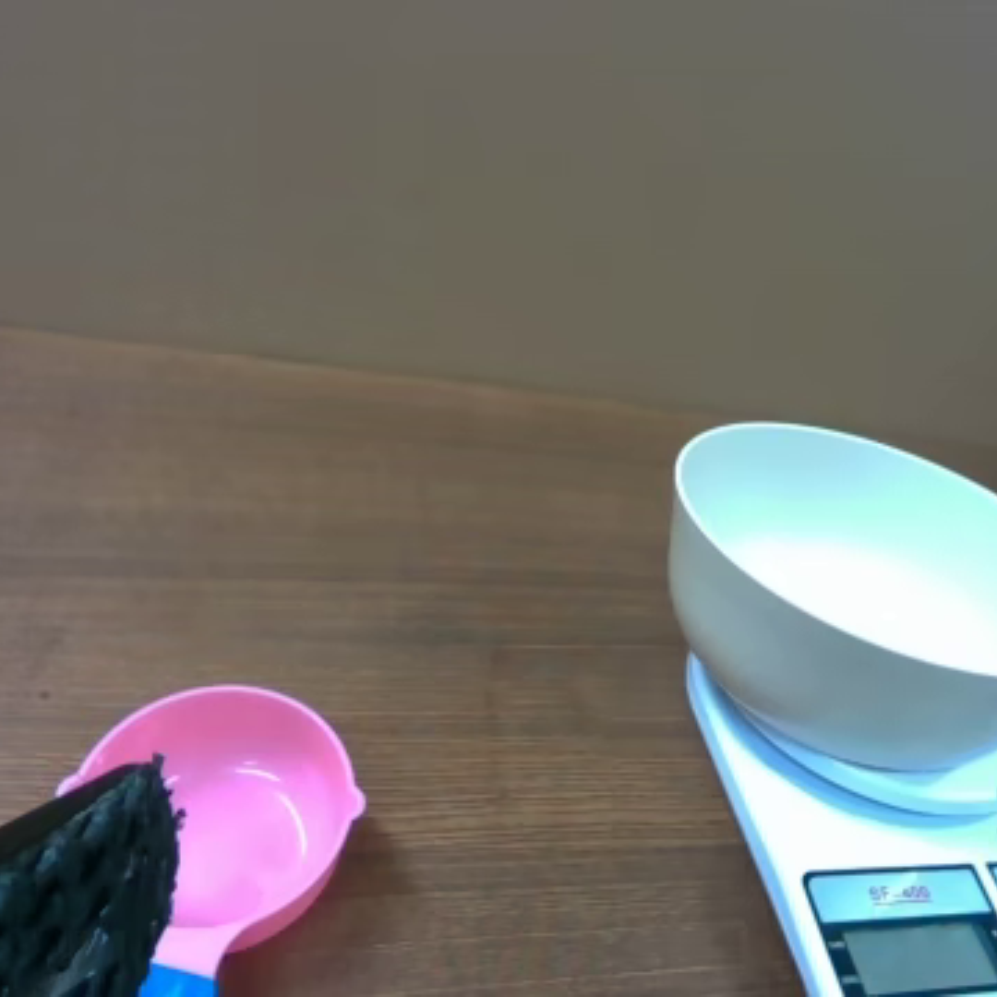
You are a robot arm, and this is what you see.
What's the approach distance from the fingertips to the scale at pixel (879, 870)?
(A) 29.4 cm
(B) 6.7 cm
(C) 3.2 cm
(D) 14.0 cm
(D)
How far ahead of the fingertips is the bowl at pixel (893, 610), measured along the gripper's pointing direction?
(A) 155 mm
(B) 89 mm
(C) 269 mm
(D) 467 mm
(C)
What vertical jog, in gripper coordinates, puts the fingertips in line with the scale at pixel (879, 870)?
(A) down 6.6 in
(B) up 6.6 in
(A)
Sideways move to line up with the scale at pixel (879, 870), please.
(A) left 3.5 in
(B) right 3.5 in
(B)
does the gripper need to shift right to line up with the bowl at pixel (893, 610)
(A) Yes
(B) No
(A)
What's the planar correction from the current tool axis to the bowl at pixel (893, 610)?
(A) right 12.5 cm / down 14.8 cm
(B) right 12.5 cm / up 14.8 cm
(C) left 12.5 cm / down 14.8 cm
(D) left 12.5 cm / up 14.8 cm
(A)
